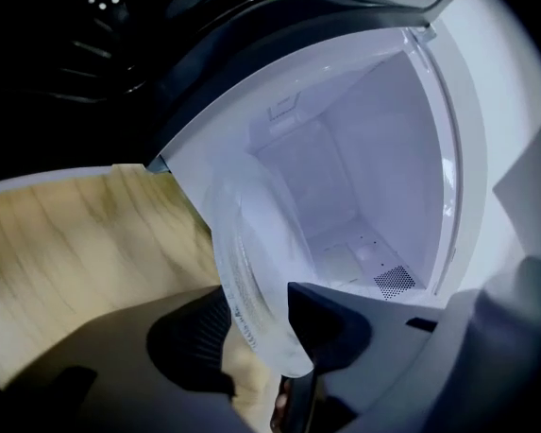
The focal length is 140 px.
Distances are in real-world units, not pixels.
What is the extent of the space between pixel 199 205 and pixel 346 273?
271 millimetres

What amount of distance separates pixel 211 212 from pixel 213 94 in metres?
0.086

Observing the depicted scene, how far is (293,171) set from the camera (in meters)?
0.338

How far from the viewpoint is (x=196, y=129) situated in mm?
83

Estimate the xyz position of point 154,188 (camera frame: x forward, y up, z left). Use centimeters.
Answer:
(8.9, 2.2, 8.9)

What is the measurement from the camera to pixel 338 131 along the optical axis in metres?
0.257

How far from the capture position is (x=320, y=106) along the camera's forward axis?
0.222 m

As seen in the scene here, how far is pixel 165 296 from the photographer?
0.235 ft

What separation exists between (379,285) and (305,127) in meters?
0.341

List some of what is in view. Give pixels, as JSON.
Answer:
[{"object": "clear glass turntable plate", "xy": [249, 250]}]

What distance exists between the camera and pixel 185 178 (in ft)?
0.328

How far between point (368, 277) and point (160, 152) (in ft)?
1.050

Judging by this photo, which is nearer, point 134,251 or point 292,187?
point 134,251

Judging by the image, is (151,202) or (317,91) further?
(317,91)

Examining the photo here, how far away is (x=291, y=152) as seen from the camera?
0.319 metres

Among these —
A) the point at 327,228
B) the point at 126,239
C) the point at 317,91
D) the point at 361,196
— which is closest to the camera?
the point at 126,239

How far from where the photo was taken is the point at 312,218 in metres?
0.377

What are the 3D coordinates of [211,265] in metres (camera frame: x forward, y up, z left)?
(0.114, -0.043, 0.051)
